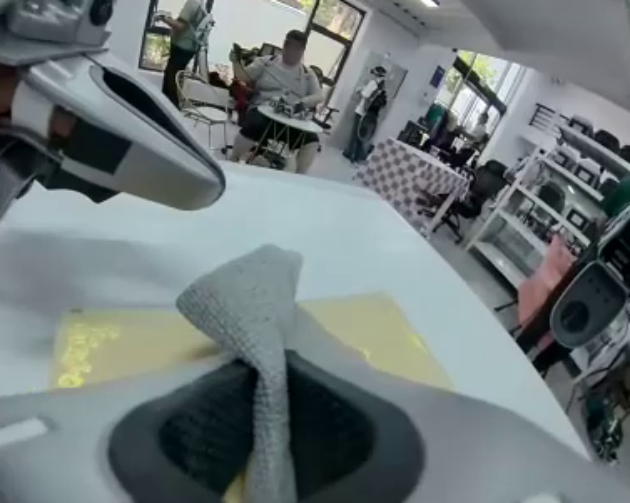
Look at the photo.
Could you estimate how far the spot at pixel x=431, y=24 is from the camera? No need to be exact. 3.52 m from the camera.
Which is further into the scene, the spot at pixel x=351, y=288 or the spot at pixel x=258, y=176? It's the spot at pixel x=258, y=176.
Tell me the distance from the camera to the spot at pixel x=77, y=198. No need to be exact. Approximately 0.20 m.
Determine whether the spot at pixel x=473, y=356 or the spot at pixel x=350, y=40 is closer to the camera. The spot at pixel x=473, y=356.
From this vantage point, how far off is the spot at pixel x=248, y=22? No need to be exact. Maybe 3.11 m.
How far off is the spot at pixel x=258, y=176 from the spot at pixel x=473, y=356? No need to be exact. I'd say 0.40 m.
